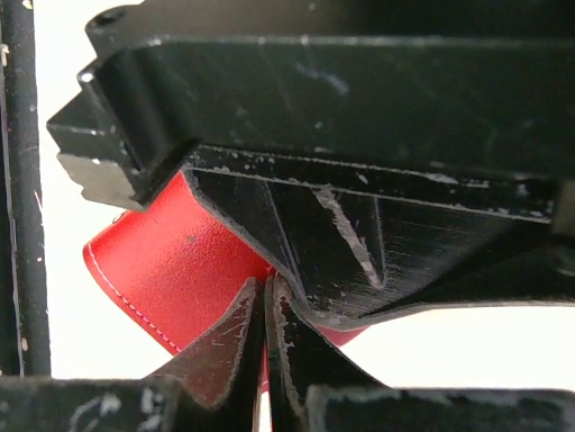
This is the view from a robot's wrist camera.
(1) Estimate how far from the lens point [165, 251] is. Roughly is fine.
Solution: Looks like 14 cm.
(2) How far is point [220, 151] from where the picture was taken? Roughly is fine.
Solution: 7 cm.
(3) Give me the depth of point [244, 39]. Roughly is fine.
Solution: Around 4 cm.
